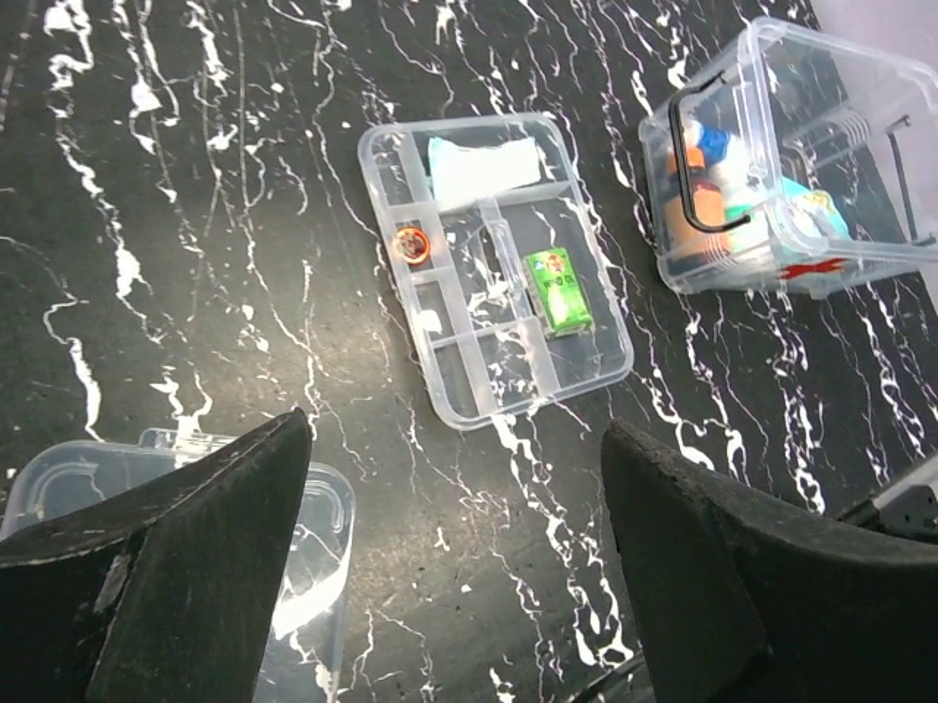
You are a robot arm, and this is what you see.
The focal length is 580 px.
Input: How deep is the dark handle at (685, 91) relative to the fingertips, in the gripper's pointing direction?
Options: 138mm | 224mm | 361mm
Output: 361mm
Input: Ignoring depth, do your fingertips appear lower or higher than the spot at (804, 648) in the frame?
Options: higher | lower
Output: higher
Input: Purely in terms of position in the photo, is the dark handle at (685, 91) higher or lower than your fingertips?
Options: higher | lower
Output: higher
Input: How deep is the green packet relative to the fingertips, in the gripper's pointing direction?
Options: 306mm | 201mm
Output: 201mm
